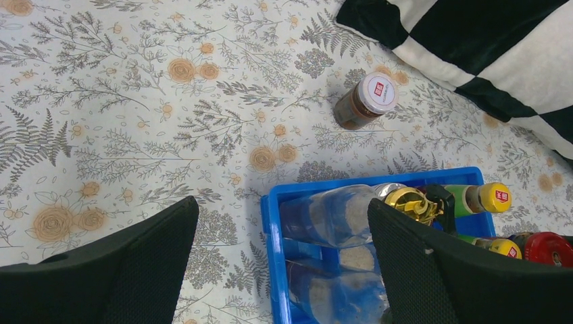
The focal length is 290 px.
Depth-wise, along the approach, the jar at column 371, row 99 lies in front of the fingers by 253 millimetres.
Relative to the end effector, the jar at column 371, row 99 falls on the right.
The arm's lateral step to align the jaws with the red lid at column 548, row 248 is 288 millimetres to the right.
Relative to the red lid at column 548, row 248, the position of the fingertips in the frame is higher.
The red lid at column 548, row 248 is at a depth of 315 millimetres.
